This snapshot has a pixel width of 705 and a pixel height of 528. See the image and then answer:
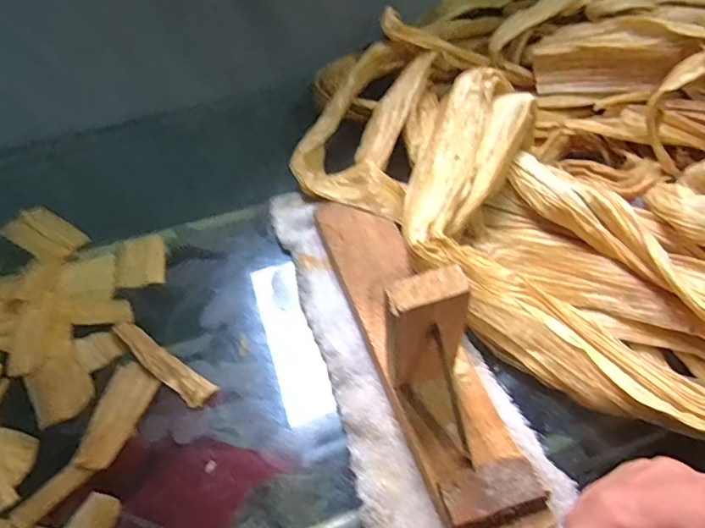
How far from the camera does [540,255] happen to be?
1.325ft

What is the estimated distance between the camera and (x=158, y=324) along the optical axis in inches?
15.70

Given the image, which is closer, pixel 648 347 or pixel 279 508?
pixel 648 347

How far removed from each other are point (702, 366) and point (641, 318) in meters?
0.051

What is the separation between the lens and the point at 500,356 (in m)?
0.374

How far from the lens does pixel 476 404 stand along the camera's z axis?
0.337 meters

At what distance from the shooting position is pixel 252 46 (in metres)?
0.520

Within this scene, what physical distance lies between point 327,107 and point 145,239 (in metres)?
0.207

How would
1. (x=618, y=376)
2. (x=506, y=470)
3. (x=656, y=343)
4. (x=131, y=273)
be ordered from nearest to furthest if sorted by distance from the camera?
1. (x=506, y=470)
2. (x=618, y=376)
3. (x=656, y=343)
4. (x=131, y=273)

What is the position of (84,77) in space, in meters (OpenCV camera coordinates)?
(-0.256, -0.178, 0.497)

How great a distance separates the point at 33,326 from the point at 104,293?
0.176 feet

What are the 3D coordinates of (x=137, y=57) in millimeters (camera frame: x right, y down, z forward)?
(-206, -199, 498)

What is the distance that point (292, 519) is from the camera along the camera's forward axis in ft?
1.683

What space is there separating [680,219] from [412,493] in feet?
0.858

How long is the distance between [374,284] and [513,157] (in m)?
0.162

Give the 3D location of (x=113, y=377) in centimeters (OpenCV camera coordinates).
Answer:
(-17.0, 8.1, 37.0)

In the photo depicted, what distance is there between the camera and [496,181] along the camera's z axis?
41.8 centimetres

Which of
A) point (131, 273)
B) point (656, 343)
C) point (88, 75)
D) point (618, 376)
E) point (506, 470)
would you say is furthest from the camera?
point (88, 75)

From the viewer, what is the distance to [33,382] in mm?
367

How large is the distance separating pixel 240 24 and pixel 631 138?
1.226ft

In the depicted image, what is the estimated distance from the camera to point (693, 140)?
1.410 ft

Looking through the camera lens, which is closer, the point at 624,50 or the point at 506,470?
the point at 506,470

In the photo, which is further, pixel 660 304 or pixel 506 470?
pixel 660 304
